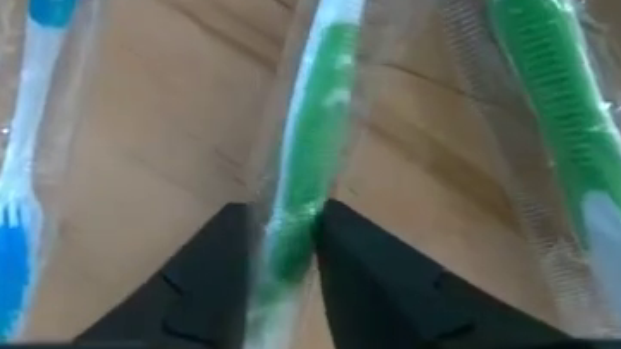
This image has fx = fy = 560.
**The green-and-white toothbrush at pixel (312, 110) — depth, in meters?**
~0.086 meters

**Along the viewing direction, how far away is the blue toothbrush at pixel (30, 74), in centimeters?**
~9.1 centimeters

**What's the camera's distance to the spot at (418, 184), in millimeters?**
~98 millimeters

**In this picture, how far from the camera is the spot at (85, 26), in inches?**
~3.5 inches

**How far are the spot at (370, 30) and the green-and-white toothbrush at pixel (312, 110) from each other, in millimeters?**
~15 millimeters

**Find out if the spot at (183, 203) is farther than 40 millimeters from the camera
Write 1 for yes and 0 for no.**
1

